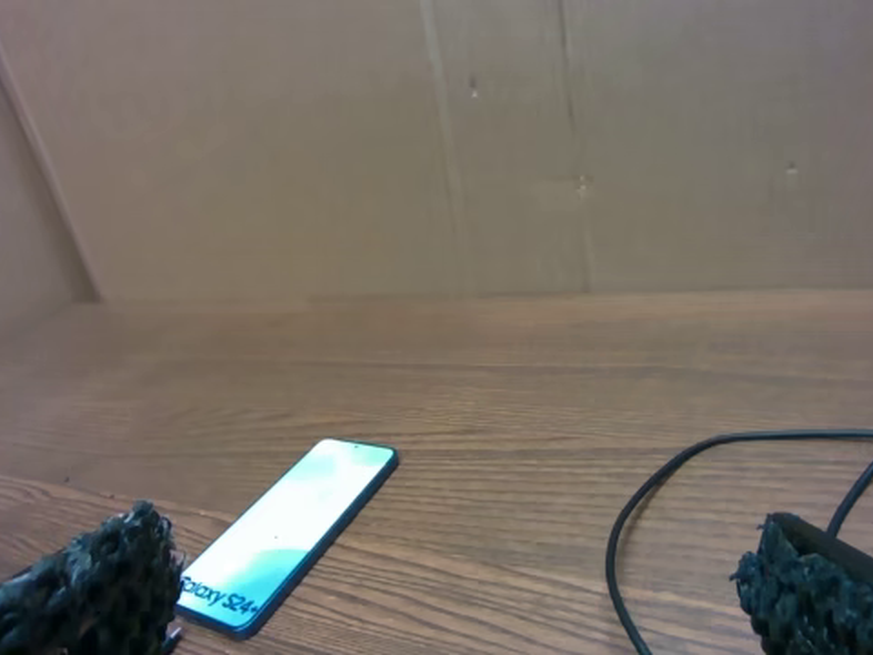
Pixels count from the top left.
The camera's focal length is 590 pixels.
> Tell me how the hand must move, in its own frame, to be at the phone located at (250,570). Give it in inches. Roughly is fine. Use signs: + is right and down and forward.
-5, 8, 7
